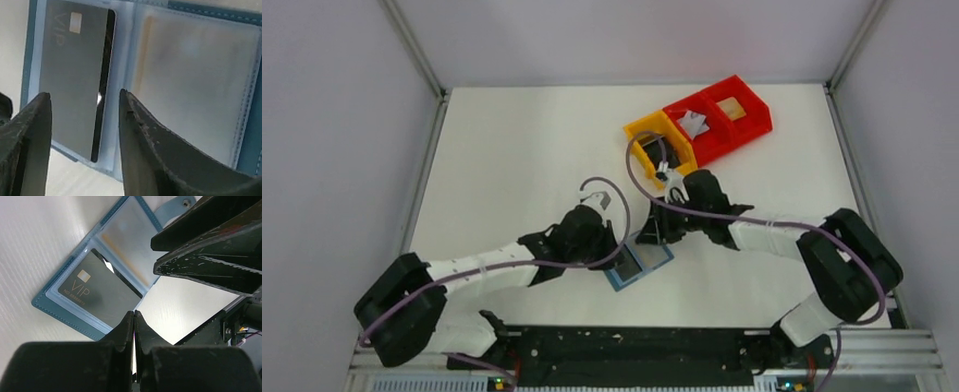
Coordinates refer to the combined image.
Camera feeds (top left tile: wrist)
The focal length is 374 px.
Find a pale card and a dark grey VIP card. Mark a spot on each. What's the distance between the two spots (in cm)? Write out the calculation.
Pale card: pixel (195, 79), depth ~ 16.9 cm
Dark grey VIP card: pixel (71, 75), depth ~ 21.7 cm
Difference in the image plane ~ 5.9 cm
Depth difference = 21.7 - 16.9 = 4.8 cm
Total distance = sqrt(difference in the image plane**2 + depth difference**2) = sqrt(5.9**2 + 4.8**2) = 7.6 cm
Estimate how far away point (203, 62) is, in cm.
16.6
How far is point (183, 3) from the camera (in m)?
0.175
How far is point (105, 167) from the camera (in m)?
0.211
